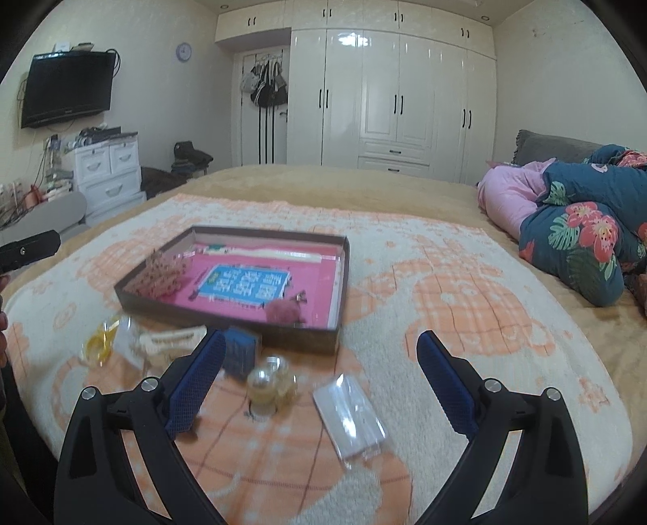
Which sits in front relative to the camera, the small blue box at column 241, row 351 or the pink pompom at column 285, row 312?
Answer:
the small blue box
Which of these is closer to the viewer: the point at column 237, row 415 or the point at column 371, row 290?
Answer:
the point at column 237, row 415
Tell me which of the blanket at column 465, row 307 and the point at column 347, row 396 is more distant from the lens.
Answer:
the blanket at column 465, row 307
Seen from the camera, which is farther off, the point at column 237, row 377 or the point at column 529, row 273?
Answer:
the point at column 529, row 273
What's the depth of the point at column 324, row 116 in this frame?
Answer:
92.0 inches
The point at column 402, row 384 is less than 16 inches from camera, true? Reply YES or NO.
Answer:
YES
